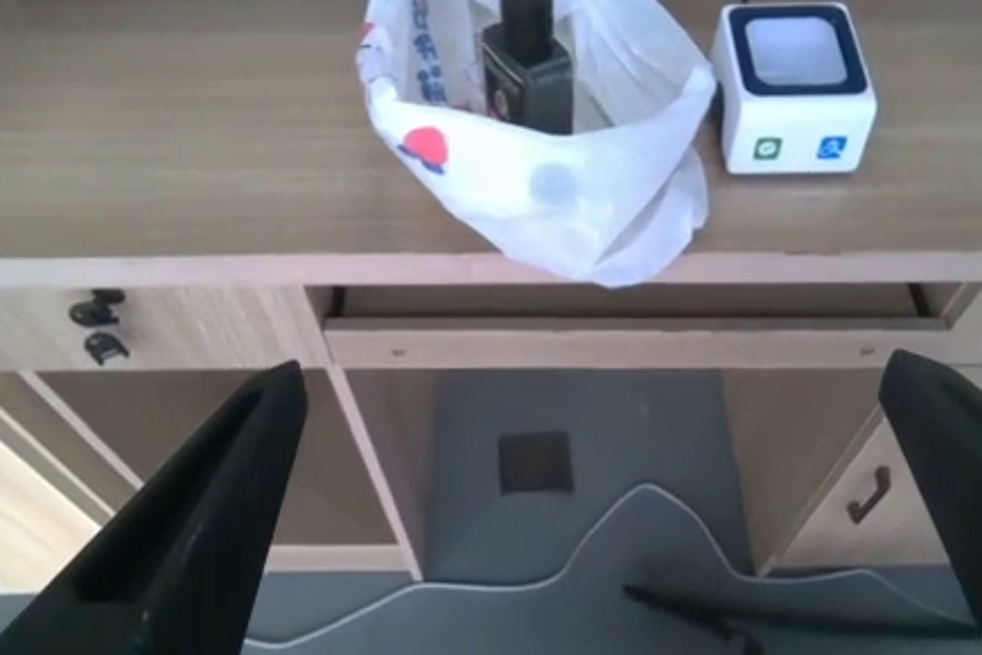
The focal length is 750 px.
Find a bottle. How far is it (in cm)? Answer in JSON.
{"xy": [524, 53], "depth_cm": 44.5}
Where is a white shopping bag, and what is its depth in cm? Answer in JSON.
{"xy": [583, 199], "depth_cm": 43.1}
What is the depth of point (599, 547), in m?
1.132
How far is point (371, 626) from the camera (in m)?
1.078
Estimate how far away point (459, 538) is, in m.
1.144
